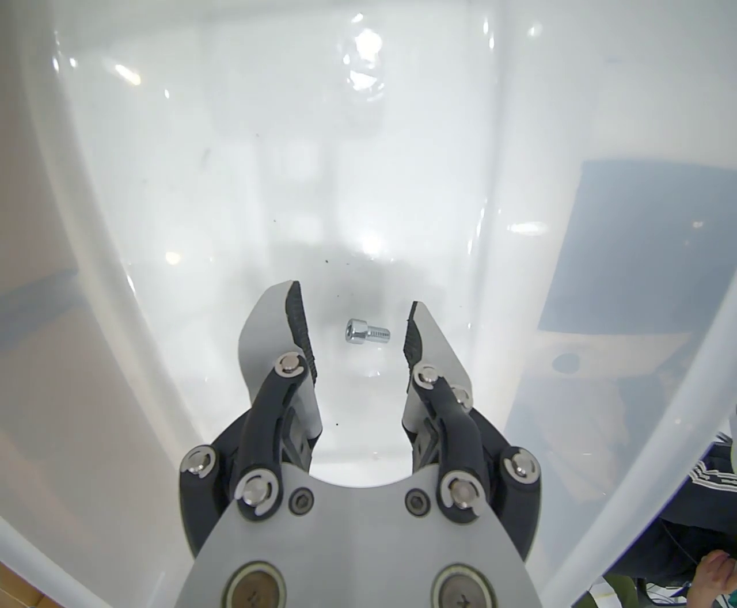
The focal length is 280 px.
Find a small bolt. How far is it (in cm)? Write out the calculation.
Position in the image: (368, 333)
Edges: (345, 331), (389, 331)
Apparent span = 389 - 345 = 44 px
Real span ≈ 2.4 cm
Depth = focal length · real span / apparent span = 280 · 2.4 / 44 = 15.3 cm
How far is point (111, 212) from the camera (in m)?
0.120
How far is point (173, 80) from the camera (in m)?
0.099
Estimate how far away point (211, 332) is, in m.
0.148
